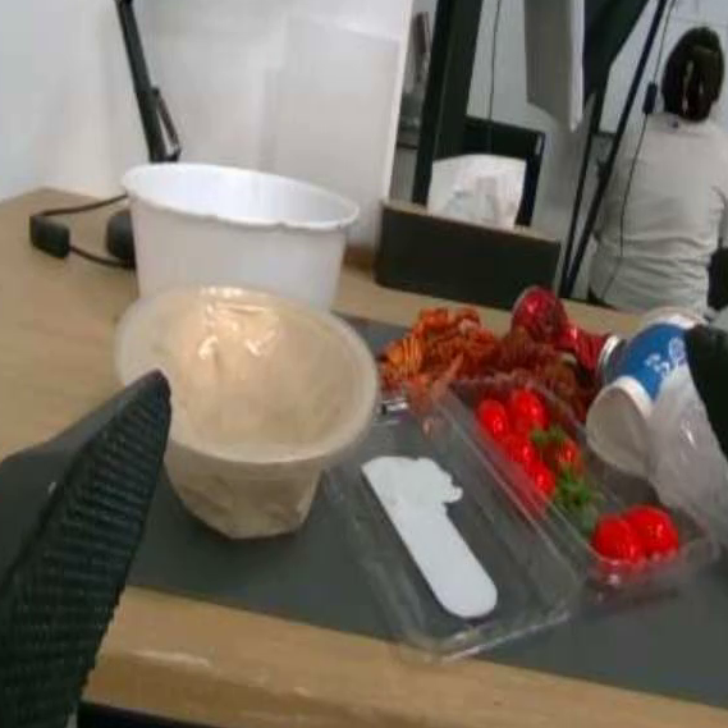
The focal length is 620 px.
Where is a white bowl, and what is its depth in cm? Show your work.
Pixel: (211, 223)
Endpoints: (133, 227), (345, 241)
Apparent size = √((345 − 133)² + (241 − 227)²) = 212 px
Actual size ≈ 18.2 cm
Distance = focal length × actual size ÷ apparent size = 620 × 18.2 ÷ 212 = 53.2 cm
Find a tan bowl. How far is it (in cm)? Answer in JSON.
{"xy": [275, 387], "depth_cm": 41.5}
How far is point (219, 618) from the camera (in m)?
0.283
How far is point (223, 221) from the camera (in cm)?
49.3
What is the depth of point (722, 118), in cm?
252.4
